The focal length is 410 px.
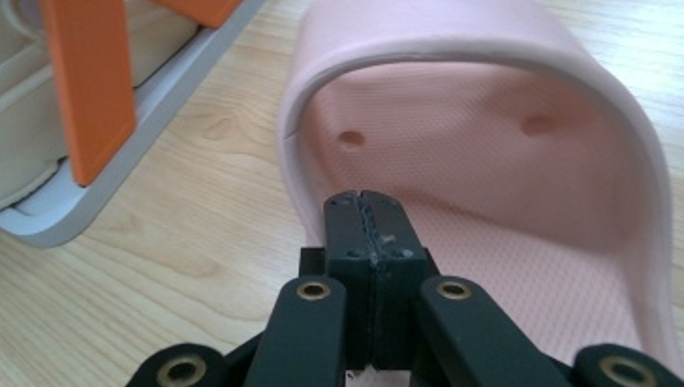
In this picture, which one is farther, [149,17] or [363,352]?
[149,17]

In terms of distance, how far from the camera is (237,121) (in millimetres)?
199

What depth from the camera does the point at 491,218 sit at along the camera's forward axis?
141 mm

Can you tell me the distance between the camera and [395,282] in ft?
0.254

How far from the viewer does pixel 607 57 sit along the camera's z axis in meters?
0.179

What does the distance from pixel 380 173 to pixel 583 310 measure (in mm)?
83

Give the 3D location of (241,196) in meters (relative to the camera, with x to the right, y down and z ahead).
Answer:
(-0.043, 0.001, 0.175)

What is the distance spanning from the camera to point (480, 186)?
149 millimetres

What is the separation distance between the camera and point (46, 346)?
6.01 inches

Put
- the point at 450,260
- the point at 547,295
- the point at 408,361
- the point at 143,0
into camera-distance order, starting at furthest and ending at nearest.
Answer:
the point at 143,0, the point at 450,260, the point at 547,295, the point at 408,361

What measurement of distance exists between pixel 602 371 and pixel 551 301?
60mm

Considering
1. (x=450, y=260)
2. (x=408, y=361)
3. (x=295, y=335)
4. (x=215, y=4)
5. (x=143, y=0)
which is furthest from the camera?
(x=215, y=4)

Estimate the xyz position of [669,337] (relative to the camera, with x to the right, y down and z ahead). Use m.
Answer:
(0.079, 0.035, 0.100)

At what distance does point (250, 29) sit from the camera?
9.30 inches

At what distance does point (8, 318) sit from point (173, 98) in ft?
0.400

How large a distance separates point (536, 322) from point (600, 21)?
0.506 feet

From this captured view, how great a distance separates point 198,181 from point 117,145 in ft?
0.134

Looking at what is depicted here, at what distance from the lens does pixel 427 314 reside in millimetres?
69

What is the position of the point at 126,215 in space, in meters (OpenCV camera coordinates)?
(-0.097, 0.010, 0.180)

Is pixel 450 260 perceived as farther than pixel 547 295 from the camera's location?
Yes

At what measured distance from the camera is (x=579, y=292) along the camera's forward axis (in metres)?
0.110

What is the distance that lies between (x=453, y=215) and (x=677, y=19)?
13.8 cm

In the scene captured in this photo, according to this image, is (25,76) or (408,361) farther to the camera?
(25,76)
